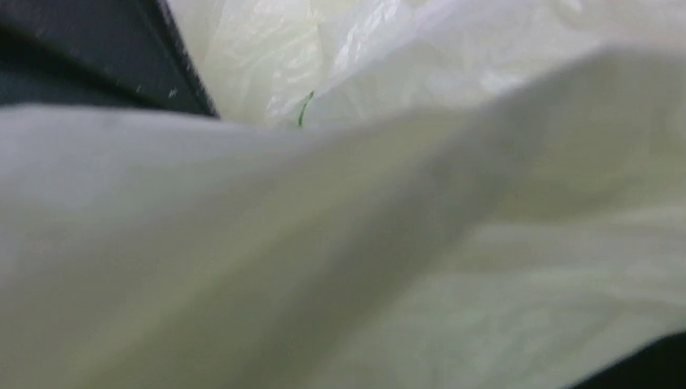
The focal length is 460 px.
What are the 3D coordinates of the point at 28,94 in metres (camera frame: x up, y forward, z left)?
(0.019, 0.080, 0.059)

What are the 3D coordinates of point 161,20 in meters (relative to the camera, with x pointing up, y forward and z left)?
(0.039, 0.098, 0.041)

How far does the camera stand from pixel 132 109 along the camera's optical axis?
9.4 cm

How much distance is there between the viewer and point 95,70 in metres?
0.09

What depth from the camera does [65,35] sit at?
0.263 feet

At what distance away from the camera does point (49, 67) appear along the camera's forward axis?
81mm

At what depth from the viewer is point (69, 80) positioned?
0.277ft

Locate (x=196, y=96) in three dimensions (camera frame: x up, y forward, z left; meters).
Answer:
(0.023, 0.105, 0.035)

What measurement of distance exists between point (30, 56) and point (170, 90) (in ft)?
0.09

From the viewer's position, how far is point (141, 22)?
9.4 cm

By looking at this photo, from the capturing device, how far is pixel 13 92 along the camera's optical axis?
0.254 feet

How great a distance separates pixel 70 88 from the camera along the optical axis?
0.280ft

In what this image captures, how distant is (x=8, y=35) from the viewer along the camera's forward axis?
0.07 meters
